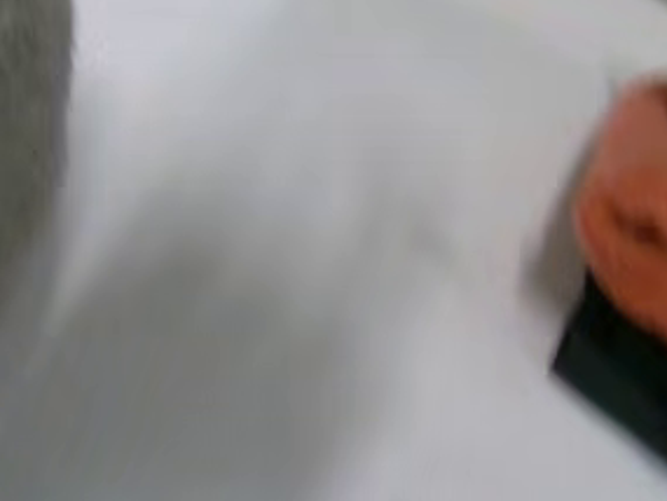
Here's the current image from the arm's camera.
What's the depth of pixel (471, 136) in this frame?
Roughly 42.7cm.
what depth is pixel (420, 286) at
Roughly 34.8cm from the viewpoint.
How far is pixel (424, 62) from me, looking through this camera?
The depth is 45.5cm.
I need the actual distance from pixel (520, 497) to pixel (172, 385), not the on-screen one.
My estimate is 12.0cm.
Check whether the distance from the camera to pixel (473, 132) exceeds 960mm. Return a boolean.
False
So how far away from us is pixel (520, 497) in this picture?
Around 31.0cm.
